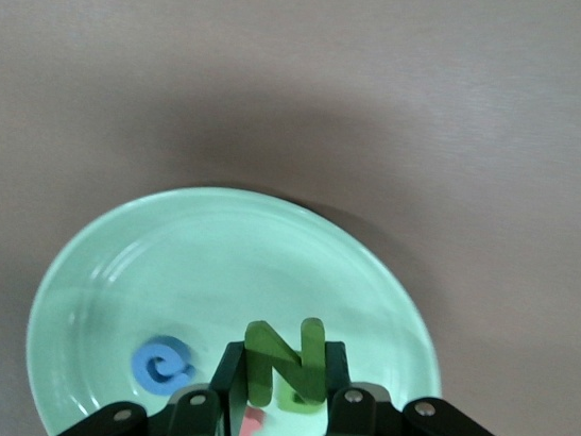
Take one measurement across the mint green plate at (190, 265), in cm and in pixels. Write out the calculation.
Actual size ≈ 17.5 cm
Edge pixels: (30, 319), (402, 288)
Size in the image = √((402 − 30)² + (319 − 288)²) = 373 px
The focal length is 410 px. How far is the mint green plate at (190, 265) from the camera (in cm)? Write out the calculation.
Depth = focal length × actual size / size in the image = 410 × 17.5 / 373 = 19.2 cm
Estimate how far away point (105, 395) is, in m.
0.22
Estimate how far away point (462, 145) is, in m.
0.18
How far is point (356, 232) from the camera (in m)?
0.19
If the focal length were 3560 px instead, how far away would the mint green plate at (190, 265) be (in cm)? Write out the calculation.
Depth = focal length × actual size / size in the image = 3560 × 17.5 / 373 = 167.0 cm
